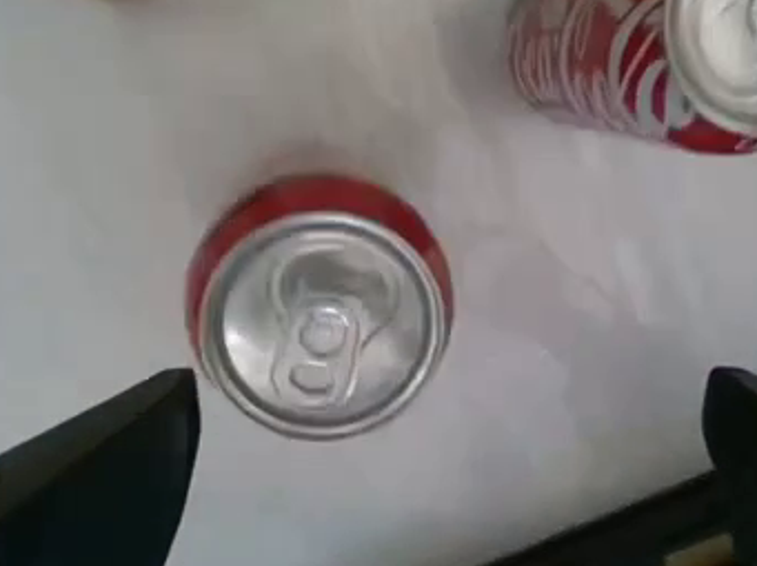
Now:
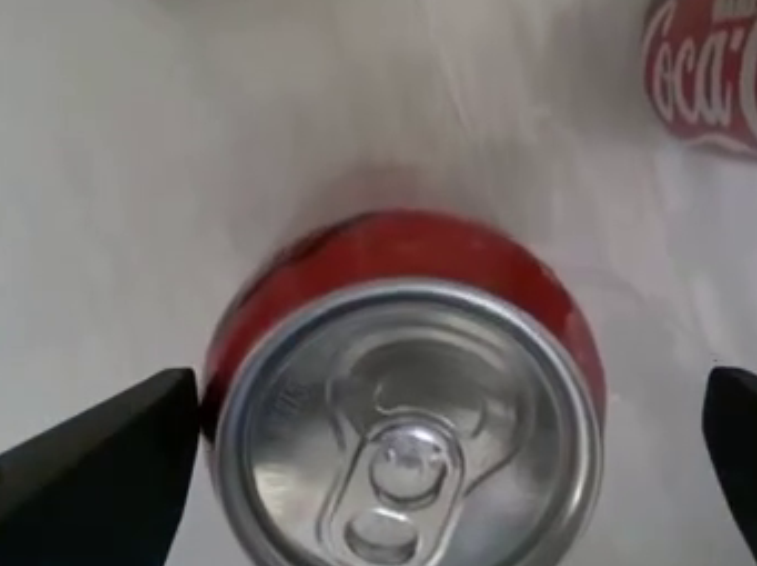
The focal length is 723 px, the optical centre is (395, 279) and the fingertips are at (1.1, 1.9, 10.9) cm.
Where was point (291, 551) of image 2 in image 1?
[255, 396]
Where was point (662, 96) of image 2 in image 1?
[522, 79]
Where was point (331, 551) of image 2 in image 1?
[282, 393]
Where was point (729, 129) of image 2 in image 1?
[561, 103]
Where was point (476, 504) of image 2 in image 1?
[369, 354]
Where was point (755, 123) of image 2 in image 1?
[573, 99]
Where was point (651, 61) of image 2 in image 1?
[512, 53]
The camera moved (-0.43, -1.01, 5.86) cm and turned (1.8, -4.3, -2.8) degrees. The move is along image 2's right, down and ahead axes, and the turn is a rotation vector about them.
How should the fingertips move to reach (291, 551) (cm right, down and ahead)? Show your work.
Match in image 1: (255, 396)
Lens distortion: small
With the camera's turn undone = (255, 396) rotated by (-1.8, 4.3, 2.8) degrees = (304, 412)
Disparity in y = 412 - 551 = -139 px
Pixels from centre = 412 - 279 = 133 px
Depth = (focal length * move down - pixels from centre * move ahead) / disparity = (723 * (-1.01) - 133 * 5.86) / (-139) = (-730.23 - 779.38) / (-139) = -1509.61 / (-139) = 10.9 cm
Right of the camera = (x - centre x) * depth / focal length = (291 - 395) * 10.9 / 723 = -1.6 cm
Down from the camera = (y - centre y) * depth / focal length = (551 - 279) * 10.9 / 723 = 4.1 cm
From the fingertips = (right, down, depth) - fingertips = (-1.6, 4.1, 10.9) - (1.1, 1.9, 10.9) = (-2.7, 2.2, 0.0) cm
If I closed now, would that point be between the fingertips? no
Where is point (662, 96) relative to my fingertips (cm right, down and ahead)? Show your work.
Match in image 1: (522, 79)
Lens distortion: small
With the camera's turn undone = (522, 79) rotated by (-1.8, 4.3, 2.8) degrees = (587, 108)
Disparity in x = 587 - 662 = -75 px
Pixels from centre = 587 - 395 = 192 px
Depth = (focal length * move right - pixels from centre * move ahead) / disparity = (723 * (-0.43) - 192 * 5.86) / (-75) = (-310.89 - 1125.12) / (-75) = -1436.01 / (-75) = 19.1 cm
Right of the camera = (x - centre x) * depth / focal length = (662 - 395) * 19.1 / 723 = 7.1 cm
Down from the camera = (y - centre y) * depth / focal length = (96 - 279) * 19.1 / 723 = -4.8 cm
From the fingertips = (right, down, depth) - fingertips = (7.1, -4.8, 19.1) - (1.1, 1.9, 10.9) = (6.0, -6.7, 8.2) cm
If I closed now, would that point be between the fingertips? no
